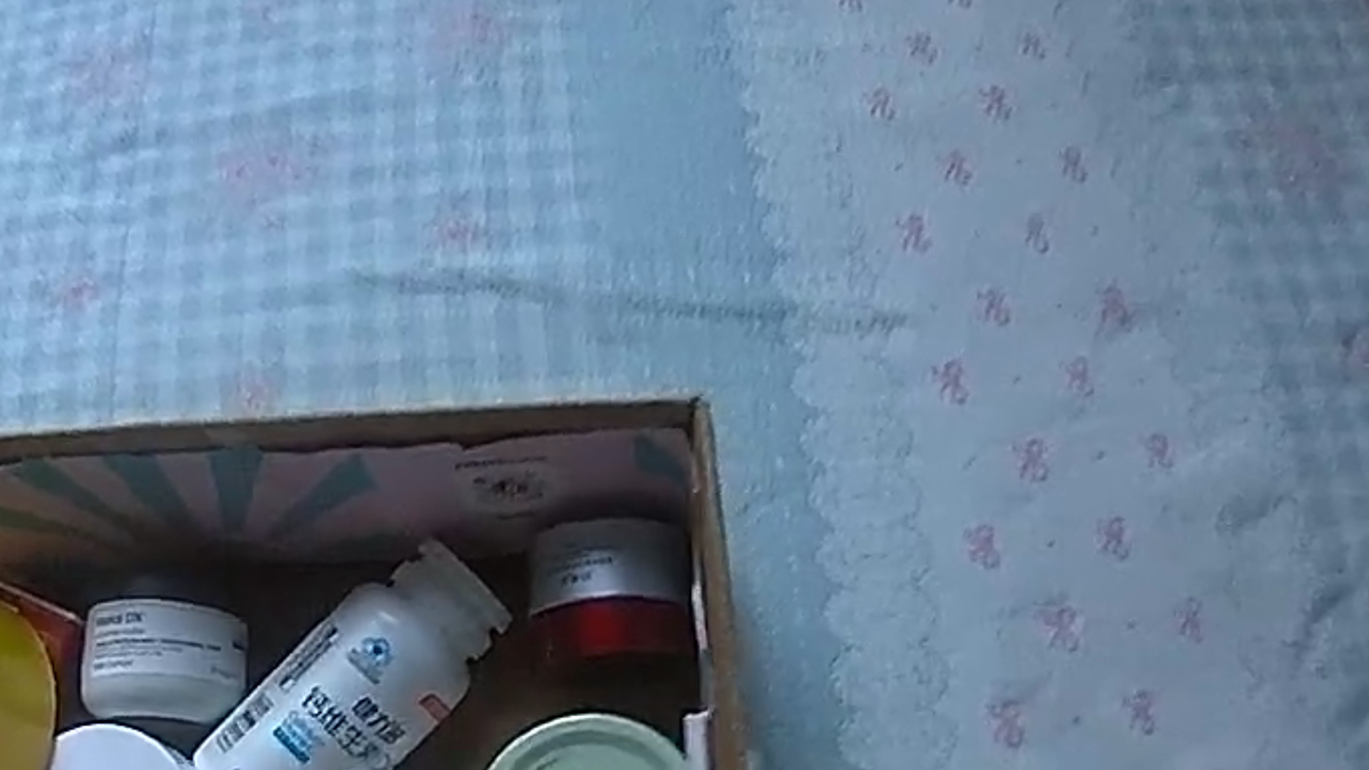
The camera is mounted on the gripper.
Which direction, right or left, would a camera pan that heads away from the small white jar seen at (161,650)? right
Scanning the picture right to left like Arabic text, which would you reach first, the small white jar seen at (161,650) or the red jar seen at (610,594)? the red jar
